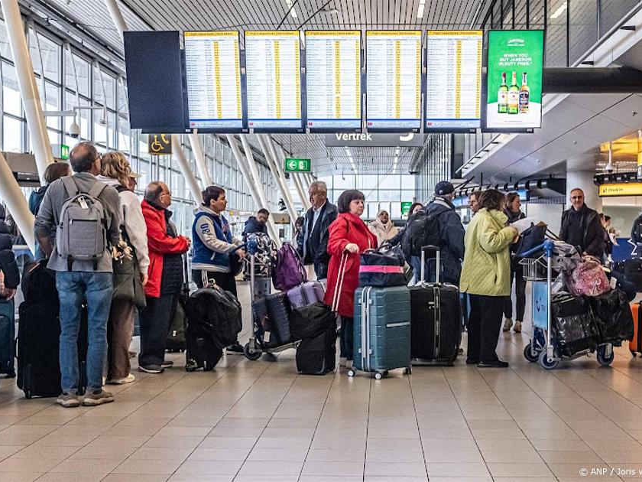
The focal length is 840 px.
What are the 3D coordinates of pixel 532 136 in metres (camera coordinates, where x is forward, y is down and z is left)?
(17.91, -2.23, -4.53)

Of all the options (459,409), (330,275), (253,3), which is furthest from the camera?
(253,3)

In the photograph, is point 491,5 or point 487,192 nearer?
point 487,192

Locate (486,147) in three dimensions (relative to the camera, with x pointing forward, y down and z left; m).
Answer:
(21.88, -2.45, -4.33)

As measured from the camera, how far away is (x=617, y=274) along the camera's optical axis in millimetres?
7674

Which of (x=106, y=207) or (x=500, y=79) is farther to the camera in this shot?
(x=500, y=79)

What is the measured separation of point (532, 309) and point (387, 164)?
52616 mm

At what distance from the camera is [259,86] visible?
9065 mm

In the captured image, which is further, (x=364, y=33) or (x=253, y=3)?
(x=253, y=3)

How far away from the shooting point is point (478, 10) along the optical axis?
17.0 m

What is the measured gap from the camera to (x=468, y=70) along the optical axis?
901 cm

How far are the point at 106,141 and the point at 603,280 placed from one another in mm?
17930

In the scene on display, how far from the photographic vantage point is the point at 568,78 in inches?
359

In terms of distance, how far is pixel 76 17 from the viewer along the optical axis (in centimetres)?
1848

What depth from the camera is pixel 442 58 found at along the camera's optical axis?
900cm

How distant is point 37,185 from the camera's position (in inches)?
490

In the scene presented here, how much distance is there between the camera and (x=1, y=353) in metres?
6.94

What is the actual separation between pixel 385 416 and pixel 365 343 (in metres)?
1.56

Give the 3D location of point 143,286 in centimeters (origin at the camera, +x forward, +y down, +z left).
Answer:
(663, 36, 140)

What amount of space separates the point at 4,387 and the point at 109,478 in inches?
115

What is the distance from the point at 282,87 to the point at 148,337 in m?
3.19

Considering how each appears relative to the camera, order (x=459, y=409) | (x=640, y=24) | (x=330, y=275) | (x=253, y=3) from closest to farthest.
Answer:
(x=459, y=409), (x=330, y=275), (x=640, y=24), (x=253, y=3)

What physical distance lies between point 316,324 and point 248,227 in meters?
6.09
